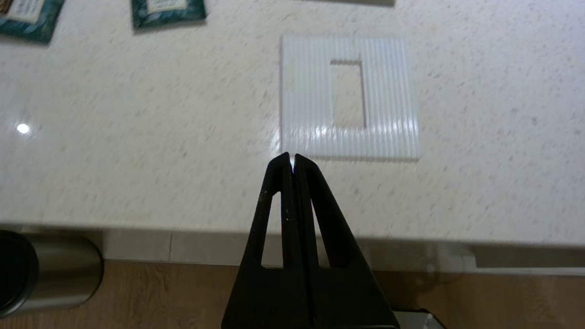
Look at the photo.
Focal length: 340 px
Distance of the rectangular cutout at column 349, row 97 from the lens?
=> About 31.1 centimetres.
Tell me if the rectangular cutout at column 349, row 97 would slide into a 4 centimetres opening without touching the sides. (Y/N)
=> Y
